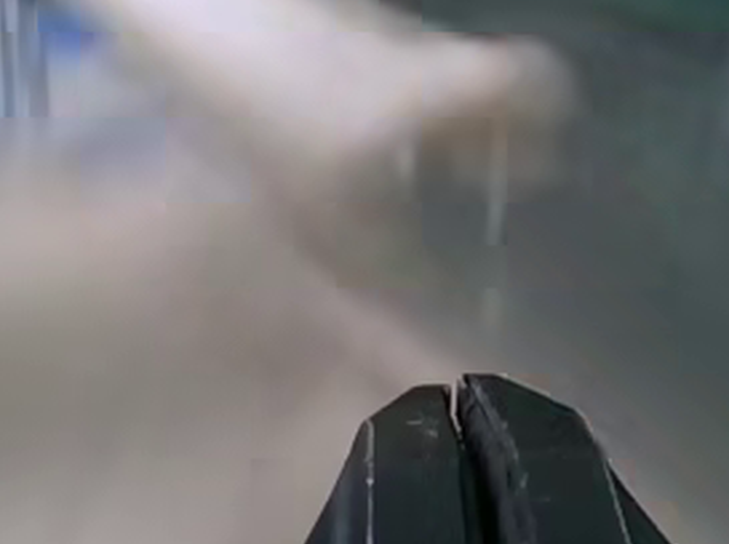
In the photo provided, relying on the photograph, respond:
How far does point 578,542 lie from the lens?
66mm

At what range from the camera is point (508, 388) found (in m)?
0.09

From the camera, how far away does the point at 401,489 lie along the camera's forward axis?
7.3cm

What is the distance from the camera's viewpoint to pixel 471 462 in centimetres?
7.8

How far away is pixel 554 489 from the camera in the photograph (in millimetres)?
70

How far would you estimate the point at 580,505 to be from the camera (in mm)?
69
